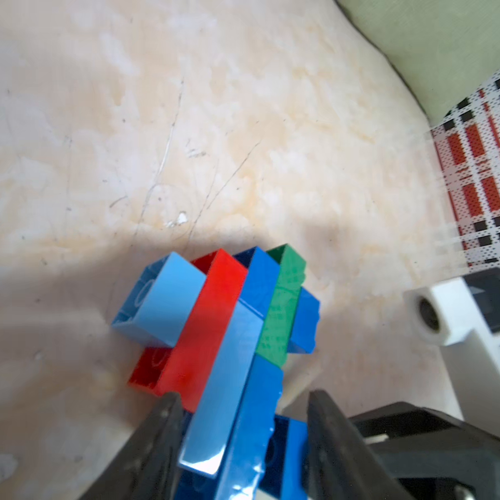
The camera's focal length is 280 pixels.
What advance is still needed to bring the fingertips level with the heart at pixel <228, 328>? In centimetres, please.
3.5 centimetres
Could you tell me how far to the left or right the heart at pixel <228, 328> is from the fingers? In centimetres, please.
0.6 centimetres to the left
